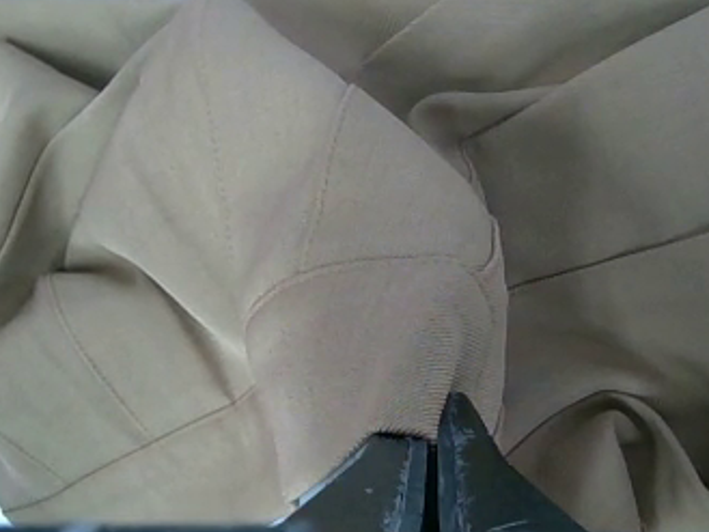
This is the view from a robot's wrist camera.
<question>Report the depth value at point (388, 171). Answer in metres.</question>
<answer>~0.198 m.</answer>
<question>Please tell me the depth of point (697, 509) as seen from the camera. Answer in metres.</question>
<answer>~0.237 m.</answer>
<question>Tell me the distance from the viewpoint to point (326, 362). Answer in metres.</question>
<answer>~0.174 m.</answer>
<question>What's the depth of point (445, 33) in this frame (metres)?</question>
<answer>~0.270 m.</answer>
<question>does point (703, 380) exceed 0.3 m in distance from the camera</question>
<answer>No.</answer>
<question>Give me the depth of point (143, 192). Answer in metres.</question>
<answer>~0.272 m.</answer>
<question>What's the straight distance from point (703, 380) over to point (697, 509) (metres)?</question>
<answer>~0.038 m.</answer>
